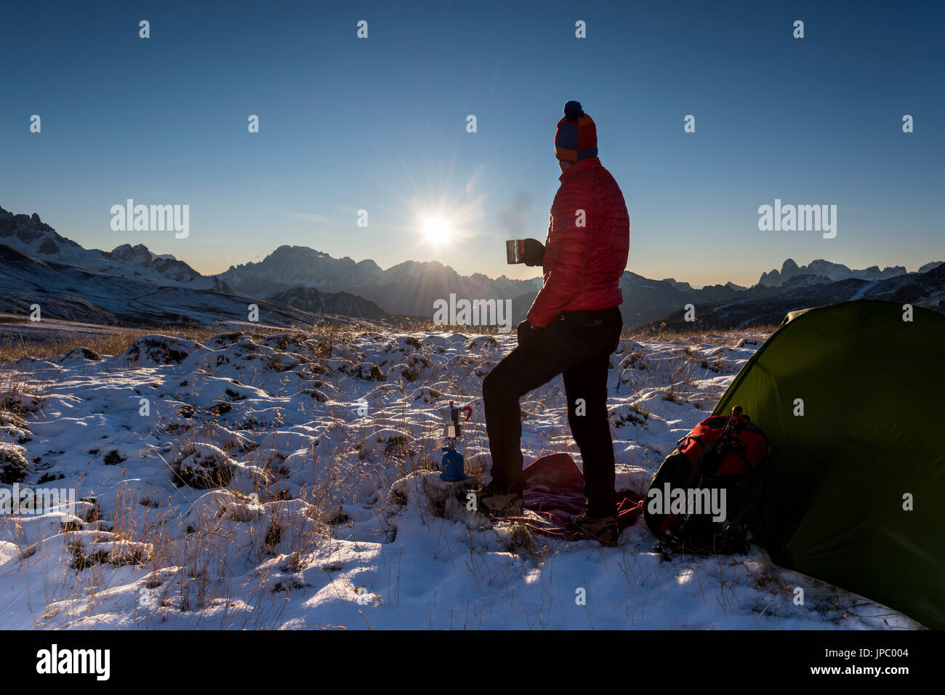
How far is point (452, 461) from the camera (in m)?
4.51
